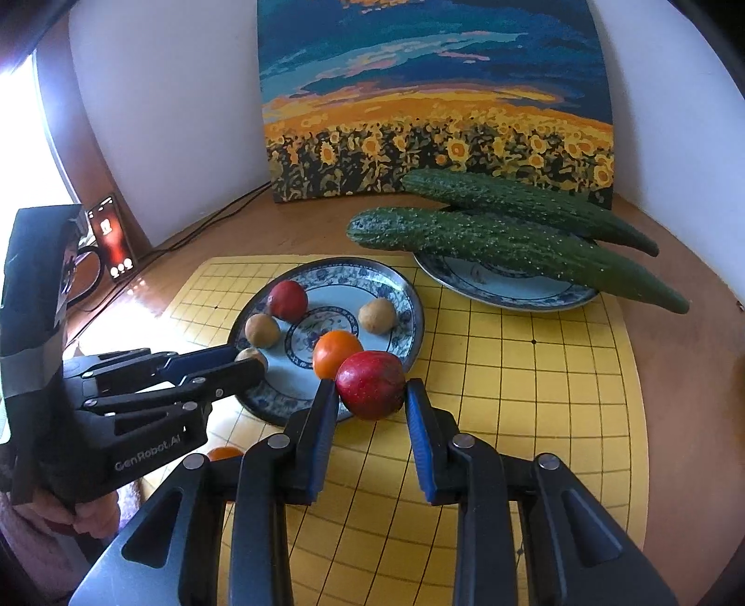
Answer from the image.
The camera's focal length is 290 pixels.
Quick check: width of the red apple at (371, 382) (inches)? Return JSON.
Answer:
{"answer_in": 1.1}
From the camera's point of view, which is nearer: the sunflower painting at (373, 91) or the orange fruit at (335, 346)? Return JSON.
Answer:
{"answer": "orange fruit"}
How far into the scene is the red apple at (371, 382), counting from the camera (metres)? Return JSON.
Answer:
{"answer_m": 0.109}
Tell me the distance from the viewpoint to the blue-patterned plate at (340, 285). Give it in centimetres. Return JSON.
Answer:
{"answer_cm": 23.8}
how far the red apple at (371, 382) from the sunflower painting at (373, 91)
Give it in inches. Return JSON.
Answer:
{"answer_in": 13.9}
